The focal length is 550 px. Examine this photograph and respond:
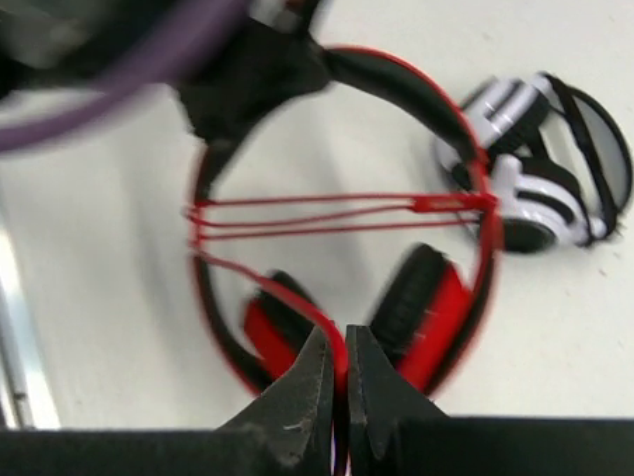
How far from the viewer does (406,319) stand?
0.935 feet

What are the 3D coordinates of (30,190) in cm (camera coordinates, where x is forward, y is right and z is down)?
(41.5, -21.2, -3.5)

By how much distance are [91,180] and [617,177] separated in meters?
0.467

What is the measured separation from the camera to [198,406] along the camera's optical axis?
0.415 meters

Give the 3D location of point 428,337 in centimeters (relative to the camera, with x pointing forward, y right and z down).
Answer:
(28.7, 5.9, 5.2)

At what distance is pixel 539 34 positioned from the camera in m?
0.559

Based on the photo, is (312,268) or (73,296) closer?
(73,296)

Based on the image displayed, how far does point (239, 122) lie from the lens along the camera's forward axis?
10.75 inches

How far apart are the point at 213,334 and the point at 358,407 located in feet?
0.758

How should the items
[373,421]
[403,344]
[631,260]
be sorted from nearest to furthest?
[373,421] < [403,344] < [631,260]

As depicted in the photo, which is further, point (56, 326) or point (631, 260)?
point (631, 260)

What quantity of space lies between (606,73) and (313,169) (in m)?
0.347

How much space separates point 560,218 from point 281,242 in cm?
22.2

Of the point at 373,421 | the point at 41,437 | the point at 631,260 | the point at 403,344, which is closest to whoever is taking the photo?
the point at 41,437

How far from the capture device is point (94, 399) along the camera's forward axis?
15.71 inches

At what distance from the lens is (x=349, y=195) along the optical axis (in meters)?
0.474

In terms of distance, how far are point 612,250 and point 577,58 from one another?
0.673ft

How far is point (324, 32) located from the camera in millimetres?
498

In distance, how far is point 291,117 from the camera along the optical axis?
475 mm

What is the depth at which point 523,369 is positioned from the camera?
48.5 cm

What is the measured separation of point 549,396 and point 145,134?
16.32 inches

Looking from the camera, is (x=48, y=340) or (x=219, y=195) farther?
(x=219, y=195)

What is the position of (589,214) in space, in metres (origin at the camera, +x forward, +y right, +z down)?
(0.480, 0.244, -0.021)
